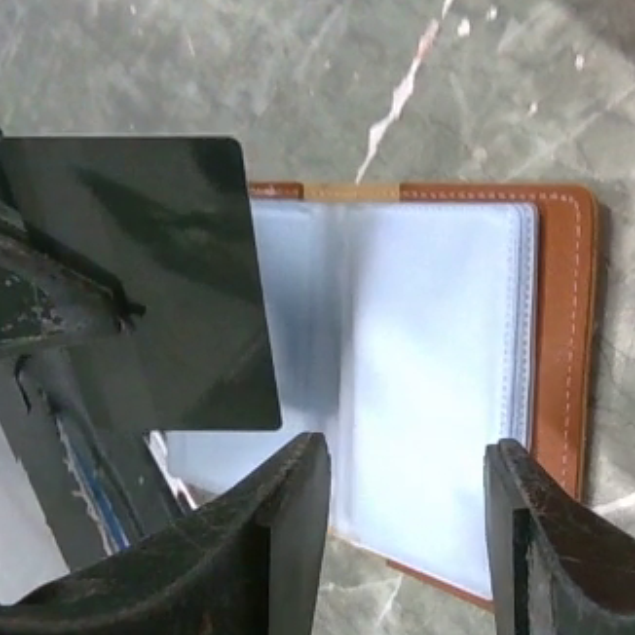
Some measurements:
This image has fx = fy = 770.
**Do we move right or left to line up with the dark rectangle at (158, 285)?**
left

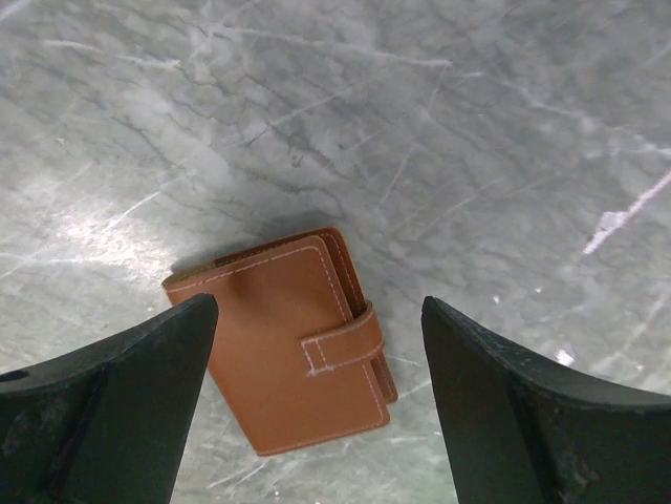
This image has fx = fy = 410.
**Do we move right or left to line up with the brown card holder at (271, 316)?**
left

